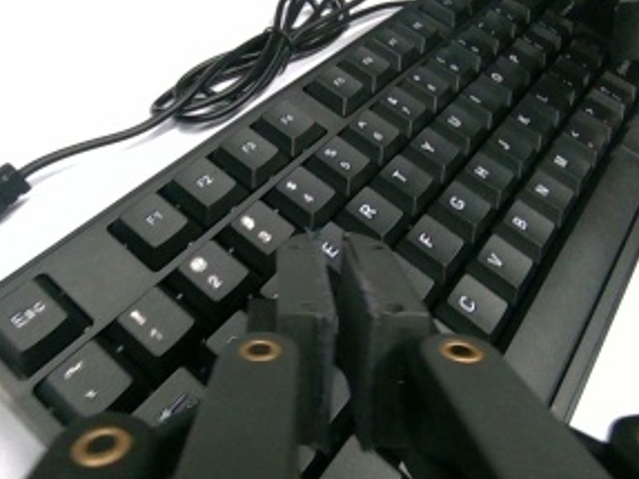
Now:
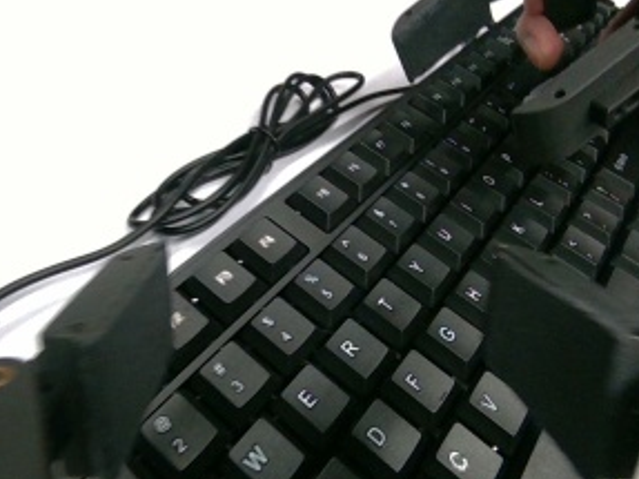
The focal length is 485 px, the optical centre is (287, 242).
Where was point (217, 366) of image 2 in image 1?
[245, 220]
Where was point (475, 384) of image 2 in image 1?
[482, 245]
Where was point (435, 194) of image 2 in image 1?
[445, 87]
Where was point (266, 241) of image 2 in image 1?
[287, 120]
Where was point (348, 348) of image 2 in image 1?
[366, 211]
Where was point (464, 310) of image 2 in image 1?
[473, 185]
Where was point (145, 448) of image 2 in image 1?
[182, 282]
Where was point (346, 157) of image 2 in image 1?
[360, 51]
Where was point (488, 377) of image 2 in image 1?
[495, 239]
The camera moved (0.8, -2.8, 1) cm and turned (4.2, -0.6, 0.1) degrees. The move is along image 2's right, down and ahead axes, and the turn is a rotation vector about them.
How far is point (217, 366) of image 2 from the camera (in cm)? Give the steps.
Match in image 1: (245, 220)
Lens distortion: small
Without the rotation = (245, 220) rotated by (-4.2, 0.6, -0.1) degrees = (250, 256)
Shift in y = 256 - 366 = -110 px
Pixels from centre = 256 - 242 = 14 px
Depth = (focal length * move down - pixels from centre * move ahead) / shift = (485 * (-2.8) - 14 * 1) / (-110) = (-1358 - 14) / (-110) = -1372 / (-110) = 12.5 cm
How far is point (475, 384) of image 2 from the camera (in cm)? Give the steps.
Match in image 1: (482, 245)
Lens distortion: small
Without the rotation = (482, 245) rotated by (-4.2, 0.6, -0.1) degrees = (489, 280)
Shift in y = 280 - 384 = -104 px
Pixels from centre = 280 - 242 = 38 px
Depth = (focal length * move down - pixels from centre * move ahead) / shift = (485 * (-2.8) - 38 * 1) / (-104) = (-1358 - 38) / (-104) = -1396 / (-104) = 13.4 cm
